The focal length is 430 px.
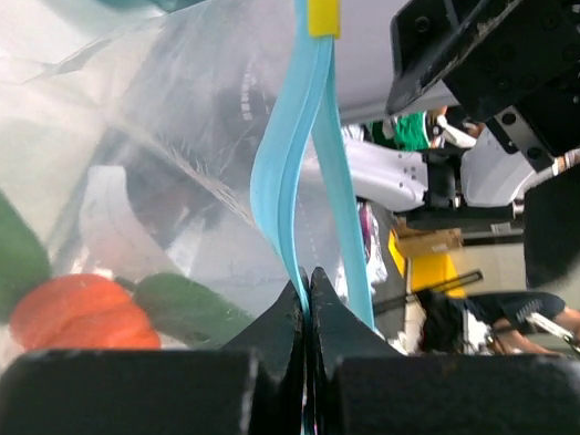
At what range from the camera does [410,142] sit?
52.40 inches

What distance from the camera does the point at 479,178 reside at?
46.5 cm

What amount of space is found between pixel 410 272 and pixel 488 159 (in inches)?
152.44

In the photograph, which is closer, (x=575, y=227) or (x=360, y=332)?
(x=360, y=332)

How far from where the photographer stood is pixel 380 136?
1350 millimetres

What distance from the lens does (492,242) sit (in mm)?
4112

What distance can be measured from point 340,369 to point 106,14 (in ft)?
1.597

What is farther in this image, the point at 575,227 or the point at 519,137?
the point at 519,137

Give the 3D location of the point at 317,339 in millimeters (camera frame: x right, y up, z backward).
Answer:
(5, -24, -86)

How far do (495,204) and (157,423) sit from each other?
19.75 inches

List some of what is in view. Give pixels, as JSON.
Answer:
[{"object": "zipper strip", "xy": [296, 155]}]

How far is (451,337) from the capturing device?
239.4cm

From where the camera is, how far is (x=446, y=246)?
4059mm

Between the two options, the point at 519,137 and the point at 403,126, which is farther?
the point at 403,126

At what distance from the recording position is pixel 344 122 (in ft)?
2.528

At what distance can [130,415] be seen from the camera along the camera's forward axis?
32 millimetres

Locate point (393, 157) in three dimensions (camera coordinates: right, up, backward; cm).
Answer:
(11.4, 6.7, -47.7)

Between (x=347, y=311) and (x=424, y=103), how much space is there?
68.2 cm
